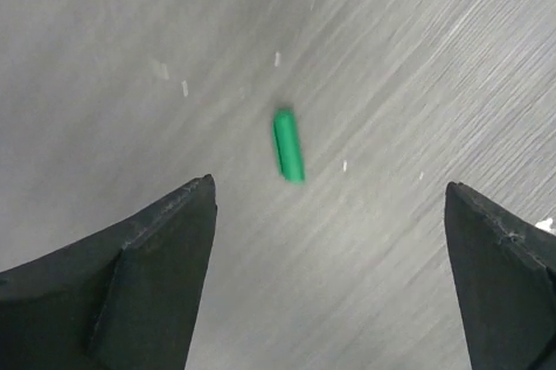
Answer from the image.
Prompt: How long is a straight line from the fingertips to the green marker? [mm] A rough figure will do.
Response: 149 mm

